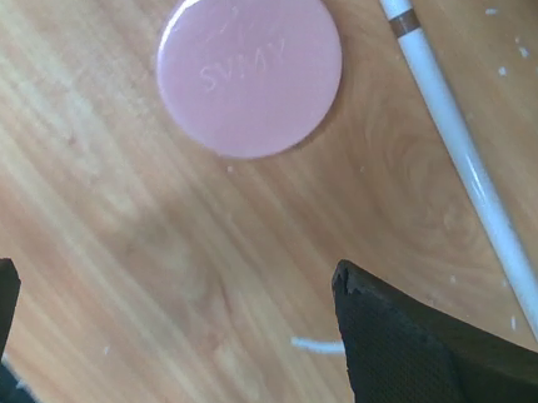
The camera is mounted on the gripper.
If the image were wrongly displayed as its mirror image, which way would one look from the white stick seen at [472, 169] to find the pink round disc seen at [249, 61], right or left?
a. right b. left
a.
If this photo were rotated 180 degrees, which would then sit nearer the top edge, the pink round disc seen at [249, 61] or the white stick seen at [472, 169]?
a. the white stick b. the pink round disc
a.
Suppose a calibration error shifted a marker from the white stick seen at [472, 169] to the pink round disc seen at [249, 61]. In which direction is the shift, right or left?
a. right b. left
b.
